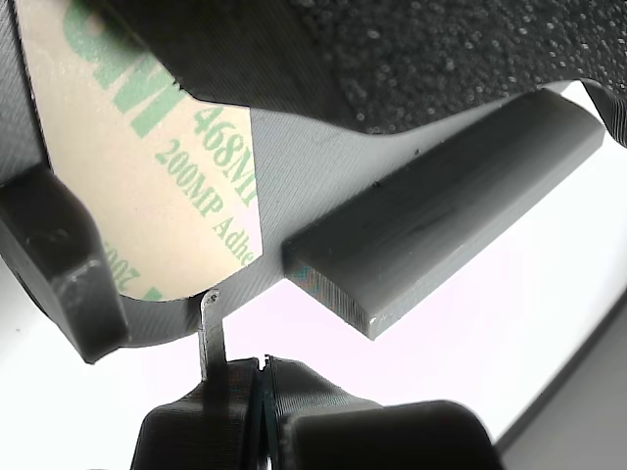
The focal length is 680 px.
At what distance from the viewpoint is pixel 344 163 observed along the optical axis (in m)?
0.12

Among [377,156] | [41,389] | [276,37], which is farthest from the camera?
[41,389]

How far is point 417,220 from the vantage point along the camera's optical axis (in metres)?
0.12

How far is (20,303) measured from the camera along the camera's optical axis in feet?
0.48

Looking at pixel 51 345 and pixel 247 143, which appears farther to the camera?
pixel 51 345

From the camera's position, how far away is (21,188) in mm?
70

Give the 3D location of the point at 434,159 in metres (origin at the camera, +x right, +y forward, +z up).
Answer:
(0.022, 0.136, 0.019)

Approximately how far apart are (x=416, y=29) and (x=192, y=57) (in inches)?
0.87

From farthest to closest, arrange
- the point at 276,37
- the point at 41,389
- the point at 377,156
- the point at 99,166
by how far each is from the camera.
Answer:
the point at 41,389
the point at 377,156
the point at 99,166
the point at 276,37

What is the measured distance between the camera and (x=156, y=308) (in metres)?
0.10

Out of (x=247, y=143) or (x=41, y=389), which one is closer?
(x=247, y=143)

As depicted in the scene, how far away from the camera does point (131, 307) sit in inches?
3.81

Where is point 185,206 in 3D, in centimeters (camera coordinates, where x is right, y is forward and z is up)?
(-2.0, 9.5, 0.6)

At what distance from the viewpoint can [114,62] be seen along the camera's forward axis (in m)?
0.07

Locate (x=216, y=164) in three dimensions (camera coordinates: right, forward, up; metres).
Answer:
(-0.016, 0.095, 0.012)

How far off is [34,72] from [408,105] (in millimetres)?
41

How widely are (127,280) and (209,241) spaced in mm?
15

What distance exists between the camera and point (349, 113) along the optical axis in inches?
2.41

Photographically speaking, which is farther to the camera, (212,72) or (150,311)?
(150,311)

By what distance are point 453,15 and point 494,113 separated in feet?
0.34

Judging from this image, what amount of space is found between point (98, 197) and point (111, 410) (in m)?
0.12

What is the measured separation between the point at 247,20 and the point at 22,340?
129mm

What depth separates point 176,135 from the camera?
0.286 feet
